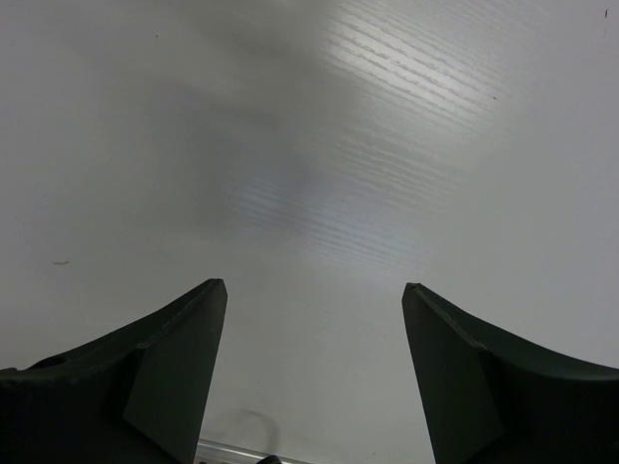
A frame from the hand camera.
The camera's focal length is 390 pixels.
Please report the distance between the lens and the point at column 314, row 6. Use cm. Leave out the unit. 19.0
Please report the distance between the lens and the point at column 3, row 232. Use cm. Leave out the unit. 24.4
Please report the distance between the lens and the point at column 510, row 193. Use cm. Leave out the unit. 23.6
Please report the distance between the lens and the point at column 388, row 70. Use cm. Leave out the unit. 20.3
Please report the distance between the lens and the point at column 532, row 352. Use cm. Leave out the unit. 7.9
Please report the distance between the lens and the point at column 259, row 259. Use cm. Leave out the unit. 25.5
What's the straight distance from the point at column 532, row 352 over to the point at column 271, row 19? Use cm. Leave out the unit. 18.4
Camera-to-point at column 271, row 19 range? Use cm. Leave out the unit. 19.3
